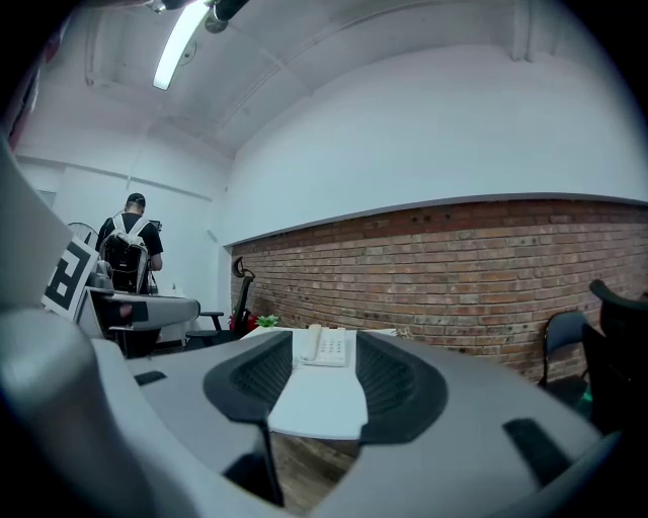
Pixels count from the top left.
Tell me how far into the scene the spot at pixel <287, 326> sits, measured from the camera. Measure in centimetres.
132.2 centimetres
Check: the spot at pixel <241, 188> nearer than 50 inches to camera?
No
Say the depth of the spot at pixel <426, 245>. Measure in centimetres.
76.9 centimetres
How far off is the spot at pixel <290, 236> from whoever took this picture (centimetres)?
138.6 centimetres
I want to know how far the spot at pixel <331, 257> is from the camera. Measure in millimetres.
1116 millimetres
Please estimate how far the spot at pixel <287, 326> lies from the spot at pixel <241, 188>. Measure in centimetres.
180.3 centimetres
